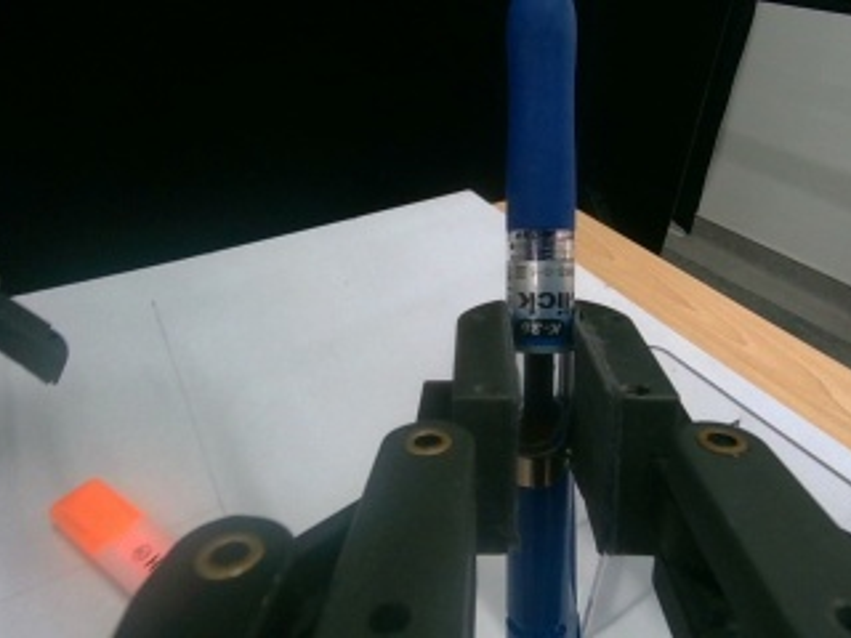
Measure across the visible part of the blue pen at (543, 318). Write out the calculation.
Physical span ~ 1.0 cm
Endpoints: (512, 319), (573, 318)
Span in the image = sqrt((573 - 512)**2 + (319 - 318)**2) = 61 px
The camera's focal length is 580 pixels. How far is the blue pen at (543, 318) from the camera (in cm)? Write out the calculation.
Depth = focal length * physical span / span in the image = 580 * 1.0 / 61 = 9.5 cm
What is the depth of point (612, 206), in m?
1.367
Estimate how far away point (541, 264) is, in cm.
9.7
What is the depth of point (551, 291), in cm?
9.7
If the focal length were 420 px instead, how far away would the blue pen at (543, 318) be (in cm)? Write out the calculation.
Depth = focal length * physical span / span in the image = 420 * 1.0 / 61 = 6.9 cm
